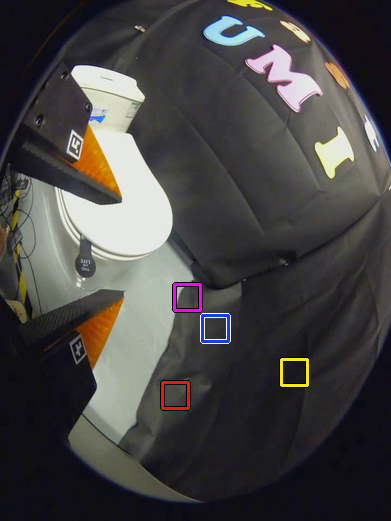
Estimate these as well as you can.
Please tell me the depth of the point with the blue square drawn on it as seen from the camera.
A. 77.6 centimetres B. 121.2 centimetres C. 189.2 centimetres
A
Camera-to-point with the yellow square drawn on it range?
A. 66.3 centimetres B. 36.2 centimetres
B
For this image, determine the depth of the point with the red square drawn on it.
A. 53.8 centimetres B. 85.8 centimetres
A
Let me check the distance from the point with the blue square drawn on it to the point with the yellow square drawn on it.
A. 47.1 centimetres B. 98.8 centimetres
A
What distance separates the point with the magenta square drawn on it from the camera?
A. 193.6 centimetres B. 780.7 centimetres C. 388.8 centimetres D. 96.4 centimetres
D
